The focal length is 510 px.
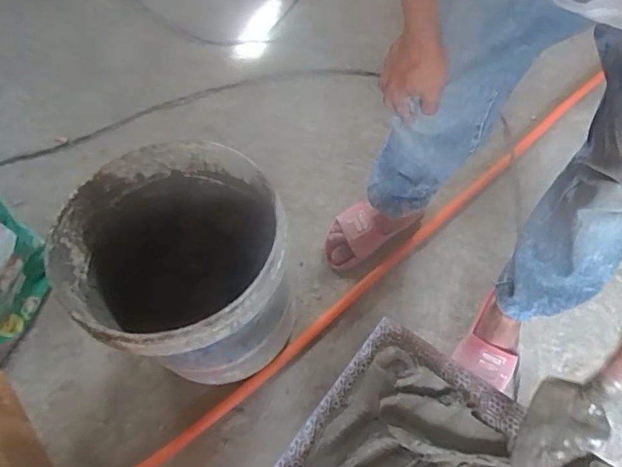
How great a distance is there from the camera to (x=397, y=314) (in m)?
0.95

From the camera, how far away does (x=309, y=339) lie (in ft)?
3.10

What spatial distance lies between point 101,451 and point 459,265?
0.71m

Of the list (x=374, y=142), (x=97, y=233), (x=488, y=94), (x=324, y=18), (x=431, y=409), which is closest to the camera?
(x=431, y=409)

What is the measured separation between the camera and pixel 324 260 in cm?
101.7

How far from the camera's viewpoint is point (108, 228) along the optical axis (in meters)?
0.83

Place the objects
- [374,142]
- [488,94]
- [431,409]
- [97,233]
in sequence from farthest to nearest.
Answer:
[374,142], [97,233], [488,94], [431,409]

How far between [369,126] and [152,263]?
597 mm

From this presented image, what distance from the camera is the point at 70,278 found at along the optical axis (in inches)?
29.75

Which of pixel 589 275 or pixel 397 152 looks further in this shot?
pixel 397 152

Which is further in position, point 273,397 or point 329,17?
point 329,17

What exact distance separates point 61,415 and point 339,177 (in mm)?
681

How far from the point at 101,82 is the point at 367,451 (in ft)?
3.91

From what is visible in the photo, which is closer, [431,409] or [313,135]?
[431,409]

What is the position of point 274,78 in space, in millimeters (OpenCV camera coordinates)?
(-81, -392, 1342)

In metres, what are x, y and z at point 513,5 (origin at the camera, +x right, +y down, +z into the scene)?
(0.207, -0.231, 0.505)

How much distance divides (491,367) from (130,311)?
23.68 inches

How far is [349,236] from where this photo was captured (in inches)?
39.14

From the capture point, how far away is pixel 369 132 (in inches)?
47.08

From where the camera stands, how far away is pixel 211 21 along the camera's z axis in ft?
5.37

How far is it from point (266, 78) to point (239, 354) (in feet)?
2.58

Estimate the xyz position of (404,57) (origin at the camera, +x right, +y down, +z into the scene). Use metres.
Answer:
(0.112, -0.204, 0.593)

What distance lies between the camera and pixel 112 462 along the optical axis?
87.8 cm
